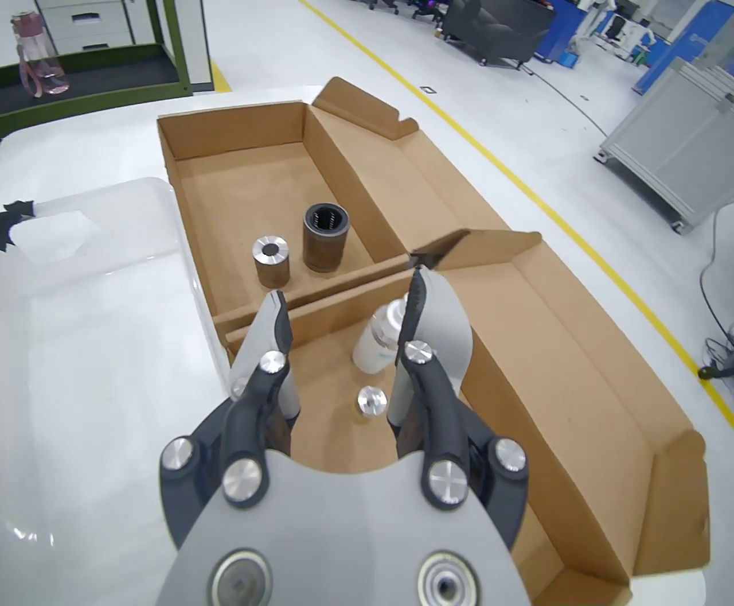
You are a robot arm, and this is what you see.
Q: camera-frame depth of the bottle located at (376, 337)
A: 0.224 metres.
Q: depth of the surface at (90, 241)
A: 0.269 metres.
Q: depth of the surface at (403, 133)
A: 0.550 metres.
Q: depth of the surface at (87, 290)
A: 0.292 metres.
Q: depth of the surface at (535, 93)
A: 2.917 metres.
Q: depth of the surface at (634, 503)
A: 0.233 metres.
